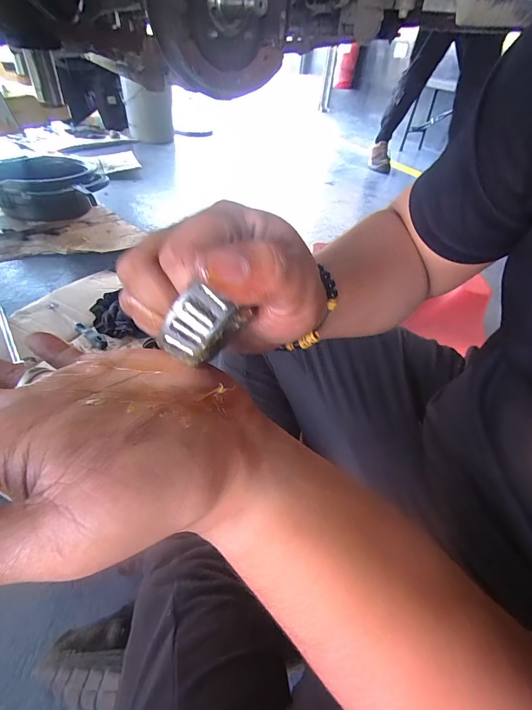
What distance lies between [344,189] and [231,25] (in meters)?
1.205

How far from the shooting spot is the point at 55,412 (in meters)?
0.139

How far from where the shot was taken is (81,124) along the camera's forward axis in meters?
2.288

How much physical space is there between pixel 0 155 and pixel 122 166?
509 mm

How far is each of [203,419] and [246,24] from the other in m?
0.862

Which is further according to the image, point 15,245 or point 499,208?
point 15,245

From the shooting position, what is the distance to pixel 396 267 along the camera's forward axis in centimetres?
30.5

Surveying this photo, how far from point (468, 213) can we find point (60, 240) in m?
1.188

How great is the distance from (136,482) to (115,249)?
109.3 centimetres

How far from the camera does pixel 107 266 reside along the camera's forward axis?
1.011 m

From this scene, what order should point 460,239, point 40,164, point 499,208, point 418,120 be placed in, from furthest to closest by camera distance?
1. point 418,120
2. point 40,164
3. point 460,239
4. point 499,208

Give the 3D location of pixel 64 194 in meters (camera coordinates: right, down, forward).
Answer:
(-0.654, -0.520, 1.142)

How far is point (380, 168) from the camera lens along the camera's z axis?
202.9cm

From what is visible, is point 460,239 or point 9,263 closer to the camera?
point 460,239

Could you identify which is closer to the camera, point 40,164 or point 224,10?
point 224,10

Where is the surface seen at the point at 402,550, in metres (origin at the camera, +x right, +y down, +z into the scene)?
(0.068, 0.097, 0.175)

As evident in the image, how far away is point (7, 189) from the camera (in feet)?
3.591

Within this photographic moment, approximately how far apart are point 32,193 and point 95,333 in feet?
2.245

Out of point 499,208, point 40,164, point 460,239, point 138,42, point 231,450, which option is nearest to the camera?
point 231,450

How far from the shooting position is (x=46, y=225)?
121.8cm

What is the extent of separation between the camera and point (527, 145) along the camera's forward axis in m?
0.212

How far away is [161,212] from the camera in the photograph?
1.398 m

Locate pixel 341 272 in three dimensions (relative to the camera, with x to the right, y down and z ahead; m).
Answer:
(0.055, -0.061, 0.259)
